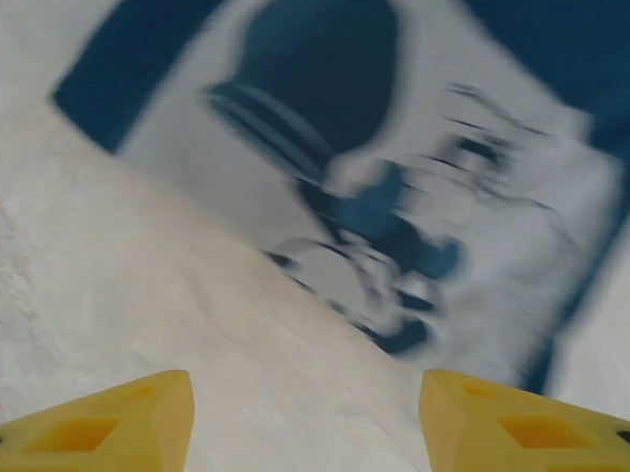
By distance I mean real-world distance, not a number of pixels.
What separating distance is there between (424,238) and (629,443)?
0.349 ft

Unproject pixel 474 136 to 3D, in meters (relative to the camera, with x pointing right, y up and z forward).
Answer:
(0.061, 0.038, 0.161)

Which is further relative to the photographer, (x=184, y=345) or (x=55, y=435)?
(x=184, y=345)

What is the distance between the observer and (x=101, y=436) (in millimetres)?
71

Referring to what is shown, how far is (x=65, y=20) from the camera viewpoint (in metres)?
0.147

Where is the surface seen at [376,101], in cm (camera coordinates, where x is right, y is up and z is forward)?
(2.2, 4.8, 15.0)

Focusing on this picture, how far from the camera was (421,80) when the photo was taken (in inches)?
6.09

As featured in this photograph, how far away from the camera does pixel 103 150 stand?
5.76 inches

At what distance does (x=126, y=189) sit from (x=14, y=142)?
40 millimetres

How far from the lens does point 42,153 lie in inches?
5.77

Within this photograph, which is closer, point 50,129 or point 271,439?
point 50,129

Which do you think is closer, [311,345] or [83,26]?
[83,26]

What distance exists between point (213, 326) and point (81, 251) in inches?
2.26

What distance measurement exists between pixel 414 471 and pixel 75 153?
8.00 inches

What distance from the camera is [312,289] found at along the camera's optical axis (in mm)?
175

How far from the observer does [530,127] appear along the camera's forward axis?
0.169 meters

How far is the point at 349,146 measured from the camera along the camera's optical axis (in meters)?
0.149

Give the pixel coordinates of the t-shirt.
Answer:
(576, 42)
